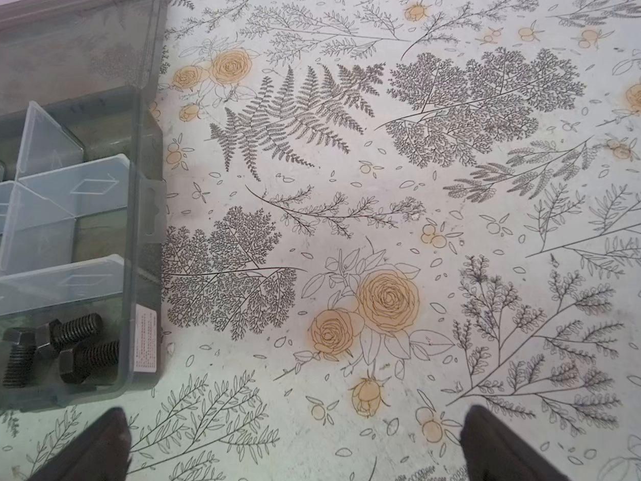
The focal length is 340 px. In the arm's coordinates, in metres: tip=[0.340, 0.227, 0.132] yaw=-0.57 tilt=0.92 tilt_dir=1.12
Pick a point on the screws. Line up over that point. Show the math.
Screws: pixel (74, 363)
Spot straight below the gripper: (323, 416)
Error right in the image ≈ -0.149 m
Error up in the image ≈ 0.028 m
Image right, in the arm's axes = (cos(yaw), sin(yaw)) = (cos(-0.57), sin(-0.57)) = (0.842, -0.540)
Image up, in the arm's axes = (-sin(yaw), cos(yaw)) = (0.540, 0.842)
Move = error right × image right + error up × image up = -0.149 × (0.842, -0.540) + 0.028 × (0.540, 0.842) = (-0.110, 0.104) m
New position = tip + move = (0.340, 0.227) + (-0.110, 0.104) = (0.230, 0.331) m
Distance to move = √((-0.110)² + 0.104²) = 0.151 m
Lined up to begin with (within 0.02 m)? 0.151 ≥ 0.02, so no
